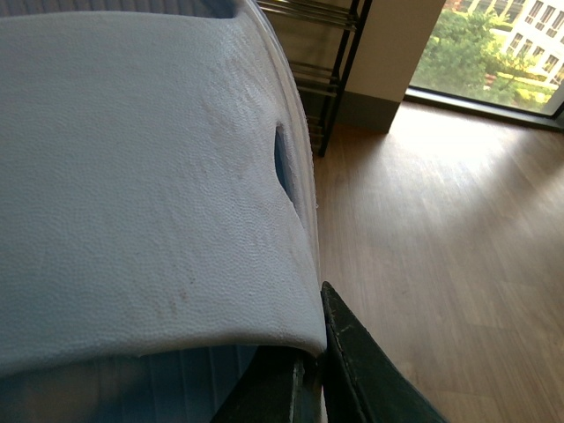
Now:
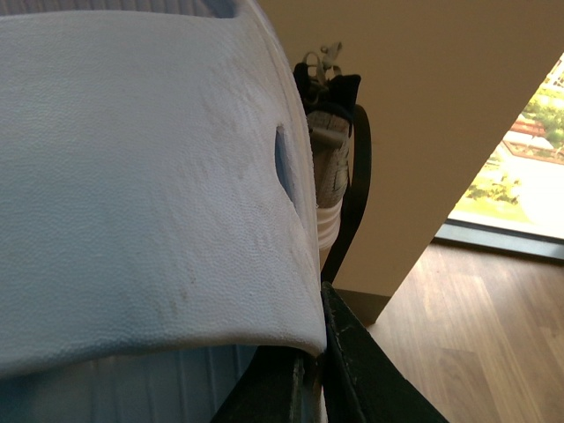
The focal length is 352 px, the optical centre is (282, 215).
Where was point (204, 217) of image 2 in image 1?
moved
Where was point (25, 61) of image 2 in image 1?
moved
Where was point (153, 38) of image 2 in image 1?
moved
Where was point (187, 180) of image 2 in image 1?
moved
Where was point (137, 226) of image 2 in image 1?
moved
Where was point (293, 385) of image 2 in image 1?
on the gripper
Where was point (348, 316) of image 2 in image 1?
on the gripper
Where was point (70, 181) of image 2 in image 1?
moved
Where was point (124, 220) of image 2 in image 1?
moved
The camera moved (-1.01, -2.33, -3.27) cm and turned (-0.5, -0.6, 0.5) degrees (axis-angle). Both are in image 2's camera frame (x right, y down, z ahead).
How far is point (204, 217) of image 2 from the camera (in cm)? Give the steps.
Same point in image 1: it moved, so can't triangulate
Depth by eye ≈ 6.4 cm
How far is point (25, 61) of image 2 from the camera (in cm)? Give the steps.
Same point in image 1: it moved, so can't triangulate
Depth by eye ≈ 7.4 cm
